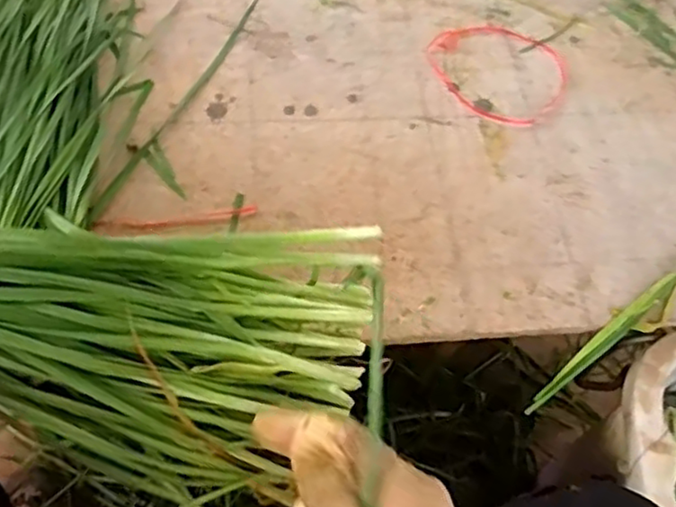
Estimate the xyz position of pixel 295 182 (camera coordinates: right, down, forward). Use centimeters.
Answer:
(-3.5, -5.8, 55.1)

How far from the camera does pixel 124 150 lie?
55.4 centimetres

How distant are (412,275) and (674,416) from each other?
26.9cm

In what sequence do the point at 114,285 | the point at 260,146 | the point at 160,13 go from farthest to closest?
the point at 160,13, the point at 260,146, the point at 114,285

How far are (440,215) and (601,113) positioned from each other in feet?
0.640

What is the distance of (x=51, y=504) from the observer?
73.2 cm

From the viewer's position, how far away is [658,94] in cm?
62.5

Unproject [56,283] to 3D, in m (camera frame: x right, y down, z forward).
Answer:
(-0.134, 0.014, 0.318)

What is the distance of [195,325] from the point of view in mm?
336

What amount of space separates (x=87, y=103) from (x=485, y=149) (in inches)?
13.37

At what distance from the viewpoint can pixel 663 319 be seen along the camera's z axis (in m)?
0.514

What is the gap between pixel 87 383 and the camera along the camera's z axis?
32.9cm

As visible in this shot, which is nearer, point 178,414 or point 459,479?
point 178,414

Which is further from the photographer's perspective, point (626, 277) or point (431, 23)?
point (431, 23)

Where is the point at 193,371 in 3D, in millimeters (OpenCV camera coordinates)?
(-71, 58, 327)

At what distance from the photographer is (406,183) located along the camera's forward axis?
56.5 cm

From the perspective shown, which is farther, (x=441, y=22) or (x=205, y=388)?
(x=441, y=22)

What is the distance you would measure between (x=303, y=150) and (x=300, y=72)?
0.093 m

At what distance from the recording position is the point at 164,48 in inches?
24.20

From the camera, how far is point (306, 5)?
0.657 m

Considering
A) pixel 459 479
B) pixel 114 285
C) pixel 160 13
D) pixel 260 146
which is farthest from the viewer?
pixel 459 479

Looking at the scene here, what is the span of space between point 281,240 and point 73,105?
0.304 meters

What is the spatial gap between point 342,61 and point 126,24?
0.665 ft
